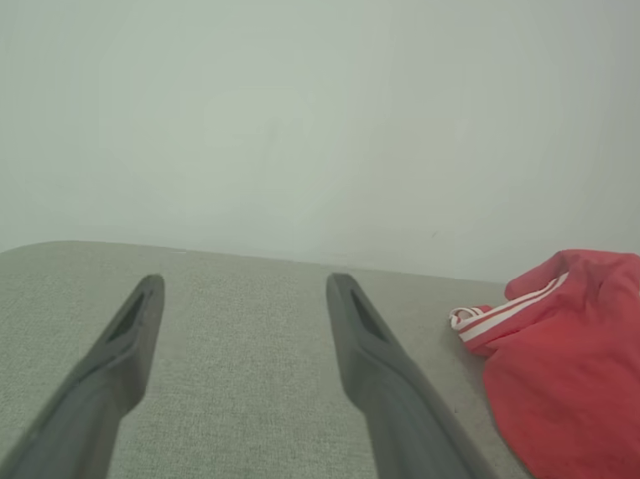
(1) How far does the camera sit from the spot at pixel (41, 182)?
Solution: The spot at pixel (41, 182) sits about 0.561 m away.
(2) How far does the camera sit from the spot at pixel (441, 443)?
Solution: The spot at pixel (441, 443) sits about 0.066 m away.
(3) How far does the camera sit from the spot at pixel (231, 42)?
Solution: The spot at pixel (231, 42) sits about 0.548 m away.
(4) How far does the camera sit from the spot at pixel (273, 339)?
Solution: The spot at pixel (273, 339) sits about 0.322 m away.
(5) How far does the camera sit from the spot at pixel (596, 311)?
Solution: The spot at pixel (596, 311) sits about 0.290 m away.
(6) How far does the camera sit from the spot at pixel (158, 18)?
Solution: The spot at pixel (158, 18) sits about 0.524 m away.
